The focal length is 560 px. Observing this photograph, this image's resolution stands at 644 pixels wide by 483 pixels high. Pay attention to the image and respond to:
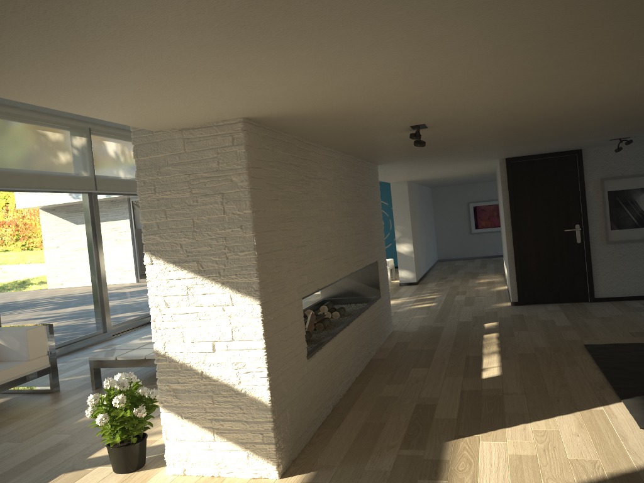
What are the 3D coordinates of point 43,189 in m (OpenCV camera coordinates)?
(-3.43, -0.55, 6.87)

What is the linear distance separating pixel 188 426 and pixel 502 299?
585 cm

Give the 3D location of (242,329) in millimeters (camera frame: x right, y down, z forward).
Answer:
(-431, 518, 3022)

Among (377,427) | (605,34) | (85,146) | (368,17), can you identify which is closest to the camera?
(368,17)

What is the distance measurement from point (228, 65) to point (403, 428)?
2.56 metres

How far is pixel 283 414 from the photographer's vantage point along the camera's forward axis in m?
3.13

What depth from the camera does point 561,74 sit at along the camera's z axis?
267 cm

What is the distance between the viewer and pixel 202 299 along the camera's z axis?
10.1 feet

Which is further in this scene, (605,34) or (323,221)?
(323,221)

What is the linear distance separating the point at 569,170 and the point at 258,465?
19.0 feet

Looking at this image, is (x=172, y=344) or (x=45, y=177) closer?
(x=172, y=344)

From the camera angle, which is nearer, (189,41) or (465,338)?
(189,41)

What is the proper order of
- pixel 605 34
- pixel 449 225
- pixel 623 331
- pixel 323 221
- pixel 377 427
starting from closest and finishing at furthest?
1. pixel 605 34
2. pixel 377 427
3. pixel 323 221
4. pixel 623 331
5. pixel 449 225

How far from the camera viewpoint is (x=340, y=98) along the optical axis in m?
2.73

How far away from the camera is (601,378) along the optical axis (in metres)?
4.13

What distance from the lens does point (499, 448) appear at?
3.12 metres

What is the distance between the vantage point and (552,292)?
7.27 m

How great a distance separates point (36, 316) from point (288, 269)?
4.66m

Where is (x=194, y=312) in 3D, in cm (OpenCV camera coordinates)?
(-71, 43, 310)

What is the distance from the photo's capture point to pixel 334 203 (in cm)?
454

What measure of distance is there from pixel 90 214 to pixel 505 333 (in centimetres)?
563

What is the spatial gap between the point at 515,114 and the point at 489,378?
6.75ft

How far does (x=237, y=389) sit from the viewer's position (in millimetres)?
3049
